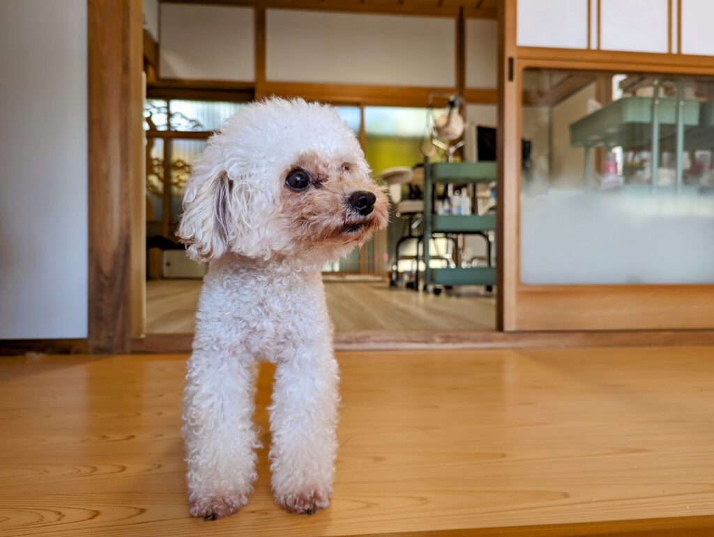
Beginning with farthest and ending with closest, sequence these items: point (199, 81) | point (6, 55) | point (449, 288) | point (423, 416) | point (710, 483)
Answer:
point (199, 81) → point (449, 288) → point (6, 55) → point (423, 416) → point (710, 483)

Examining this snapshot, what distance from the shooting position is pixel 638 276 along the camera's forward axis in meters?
2.18

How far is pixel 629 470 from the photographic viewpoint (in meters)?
0.89

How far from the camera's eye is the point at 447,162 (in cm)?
383

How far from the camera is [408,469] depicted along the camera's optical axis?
894 mm

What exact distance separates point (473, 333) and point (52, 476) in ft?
5.05

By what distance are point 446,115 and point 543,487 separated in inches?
153

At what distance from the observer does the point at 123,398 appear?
1315 millimetres

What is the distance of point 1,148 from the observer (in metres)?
1.81

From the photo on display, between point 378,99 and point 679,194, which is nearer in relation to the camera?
point 679,194

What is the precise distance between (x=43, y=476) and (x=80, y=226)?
1.22 m

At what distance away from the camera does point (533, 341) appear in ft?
6.67

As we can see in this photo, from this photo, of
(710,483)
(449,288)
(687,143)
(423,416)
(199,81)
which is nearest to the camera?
(710,483)

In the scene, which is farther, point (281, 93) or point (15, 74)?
point (281, 93)

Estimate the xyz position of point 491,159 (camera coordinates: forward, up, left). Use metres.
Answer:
(4.38, 0.94, -1.16)

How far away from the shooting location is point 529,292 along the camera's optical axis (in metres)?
2.06

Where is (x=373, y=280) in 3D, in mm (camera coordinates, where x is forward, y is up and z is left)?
(6348, -149, -206)

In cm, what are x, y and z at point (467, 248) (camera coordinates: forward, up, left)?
(617, 24, -135)

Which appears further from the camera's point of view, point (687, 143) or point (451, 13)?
point (451, 13)

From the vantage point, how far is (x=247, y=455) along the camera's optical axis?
808mm

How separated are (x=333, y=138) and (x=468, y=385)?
36.3 inches

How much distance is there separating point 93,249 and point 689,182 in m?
2.43

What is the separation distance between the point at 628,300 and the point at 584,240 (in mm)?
303
